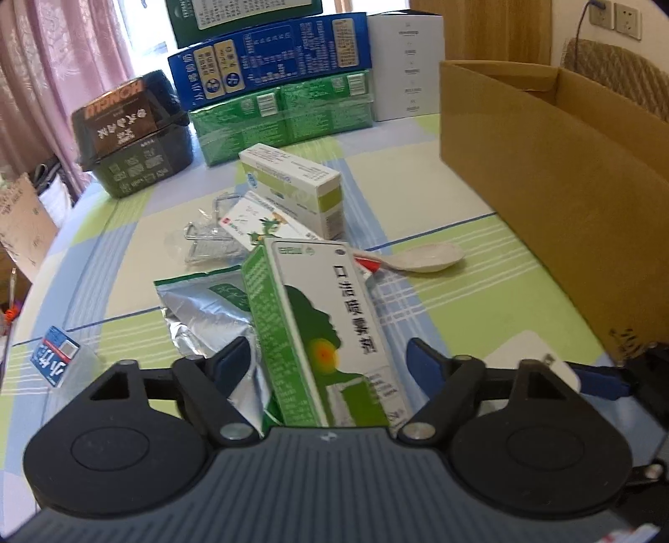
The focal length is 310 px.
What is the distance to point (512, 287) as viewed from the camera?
21.0 cm

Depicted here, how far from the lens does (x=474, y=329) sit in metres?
0.19

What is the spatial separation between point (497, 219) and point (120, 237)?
1.372 ft

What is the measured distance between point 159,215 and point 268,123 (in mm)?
181

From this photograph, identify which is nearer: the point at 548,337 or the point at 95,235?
the point at 548,337

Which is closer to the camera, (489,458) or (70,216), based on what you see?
(489,458)

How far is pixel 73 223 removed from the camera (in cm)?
37.9

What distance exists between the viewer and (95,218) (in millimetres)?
370

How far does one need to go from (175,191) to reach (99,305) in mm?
183

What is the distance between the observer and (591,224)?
150 mm

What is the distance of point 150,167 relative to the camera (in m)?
0.38

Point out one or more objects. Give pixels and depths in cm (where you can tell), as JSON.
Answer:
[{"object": "green-and-white spray box", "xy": [322, 330]}, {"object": "adapter", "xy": [526, 355]}, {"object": "checked tabletop", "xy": [438, 176], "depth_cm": 31.0}, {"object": "dark container", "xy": [129, 138], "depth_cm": 33.6}, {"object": "crumpled silver foil pouch", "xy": [204, 309]}, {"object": "white spoon", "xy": [422, 259]}]

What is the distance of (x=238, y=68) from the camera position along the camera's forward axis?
32.1cm

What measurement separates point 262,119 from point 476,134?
26.3 cm

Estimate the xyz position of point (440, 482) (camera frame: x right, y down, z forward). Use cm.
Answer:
(2.0, 3.9, 4.4)

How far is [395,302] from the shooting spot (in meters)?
0.22

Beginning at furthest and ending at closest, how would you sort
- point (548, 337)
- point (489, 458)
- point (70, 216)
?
point (70, 216), point (548, 337), point (489, 458)

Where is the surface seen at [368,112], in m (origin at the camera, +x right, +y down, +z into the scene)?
(0.056, -0.216, 0.399)
